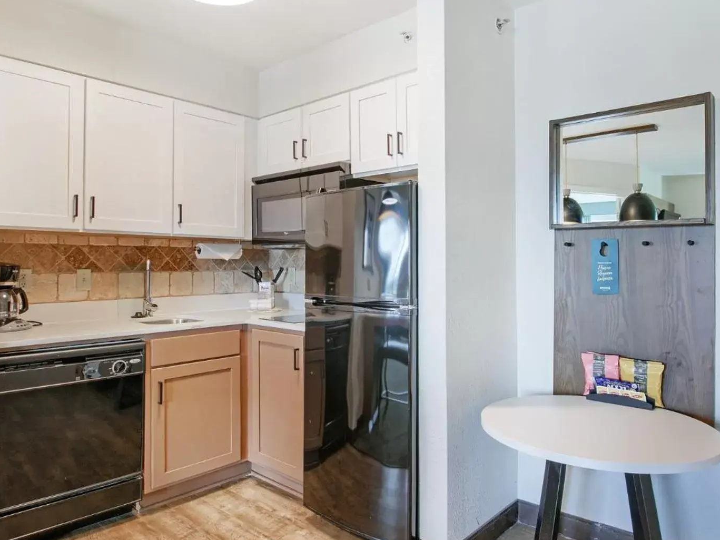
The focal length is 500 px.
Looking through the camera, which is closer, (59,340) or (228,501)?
(59,340)

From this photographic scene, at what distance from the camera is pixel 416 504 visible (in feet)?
6.80

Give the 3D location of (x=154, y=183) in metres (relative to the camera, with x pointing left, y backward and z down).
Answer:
(1.17, -2.84, -0.50)

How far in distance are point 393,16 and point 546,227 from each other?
1340mm

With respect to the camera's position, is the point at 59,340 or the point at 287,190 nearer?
the point at 59,340

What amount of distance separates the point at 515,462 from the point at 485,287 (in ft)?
2.96

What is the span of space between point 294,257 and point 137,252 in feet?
3.33

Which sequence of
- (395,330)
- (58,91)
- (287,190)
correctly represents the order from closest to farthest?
(395,330) < (58,91) < (287,190)

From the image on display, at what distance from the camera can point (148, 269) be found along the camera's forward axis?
9.91ft

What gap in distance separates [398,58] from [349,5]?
350mm

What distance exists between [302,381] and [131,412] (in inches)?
32.5

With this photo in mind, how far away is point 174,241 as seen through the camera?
3.23 meters

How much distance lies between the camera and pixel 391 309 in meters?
2.12

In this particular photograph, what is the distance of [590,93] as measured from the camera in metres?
2.23

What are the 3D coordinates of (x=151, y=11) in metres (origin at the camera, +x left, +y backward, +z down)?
(1.06, -2.53, -1.32)

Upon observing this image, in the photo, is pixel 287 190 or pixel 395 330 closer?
pixel 395 330

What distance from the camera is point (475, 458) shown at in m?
2.16

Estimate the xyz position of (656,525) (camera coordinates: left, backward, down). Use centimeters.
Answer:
(-90, -153, 77)

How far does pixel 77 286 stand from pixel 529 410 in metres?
2.44

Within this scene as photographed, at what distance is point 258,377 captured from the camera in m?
2.80

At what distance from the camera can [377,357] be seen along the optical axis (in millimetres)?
2146

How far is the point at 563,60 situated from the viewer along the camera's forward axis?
2.31 m

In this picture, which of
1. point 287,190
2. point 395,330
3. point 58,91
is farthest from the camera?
point 287,190
